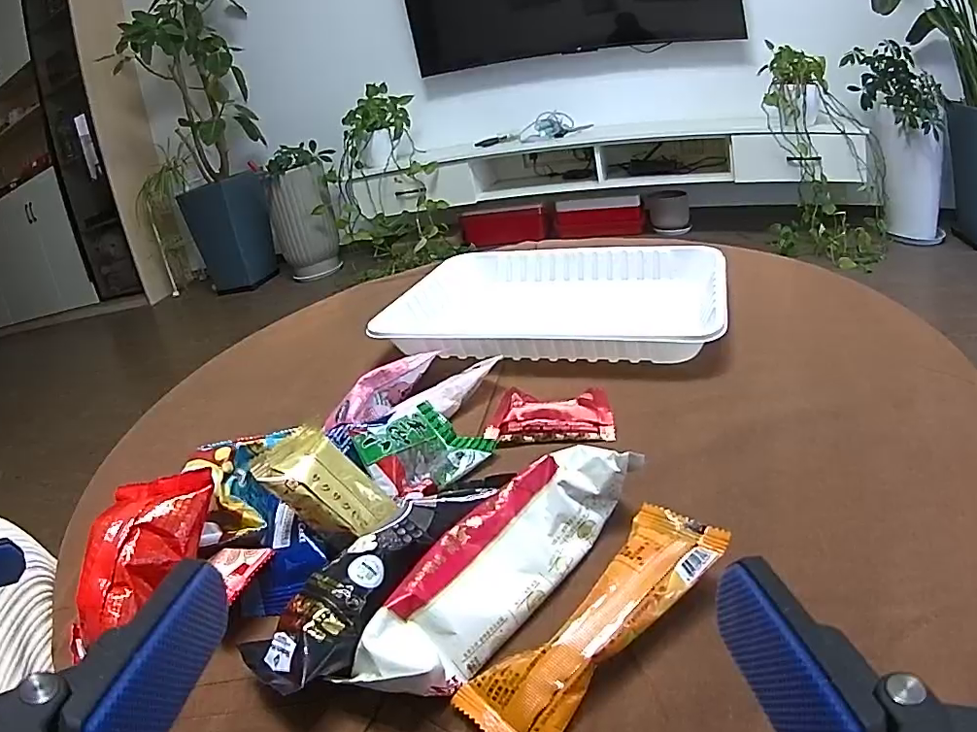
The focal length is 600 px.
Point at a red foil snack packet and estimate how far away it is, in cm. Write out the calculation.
Location: (519, 421)
Endpoints: (490, 417), (613, 415)
Apparent span = √((613 − 490)² + (417 − 415)²) = 123 px
True span ≈ 7.2 cm
Distance = focal length × true span / apparent span = 600 × 7.2 / 123 = 35.1 cm
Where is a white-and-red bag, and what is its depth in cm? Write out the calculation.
Location: (514, 549)
Endpoints: (450, 529), (536, 608)
Apparent span = √((536 − 450)² + (608 − 529)²) = 117 px
True span ≈ 4.6 cm
Distance = focal length × true span / apparent span = 600 × 4.6 / 117 = 23.6 cm
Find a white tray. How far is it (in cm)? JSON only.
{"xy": [622, 303], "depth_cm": 50.3}
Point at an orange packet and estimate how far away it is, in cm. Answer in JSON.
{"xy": [524, 702], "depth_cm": 18.1}
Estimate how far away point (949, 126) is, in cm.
141.7
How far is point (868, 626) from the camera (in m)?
0.19
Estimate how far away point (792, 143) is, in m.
1.62
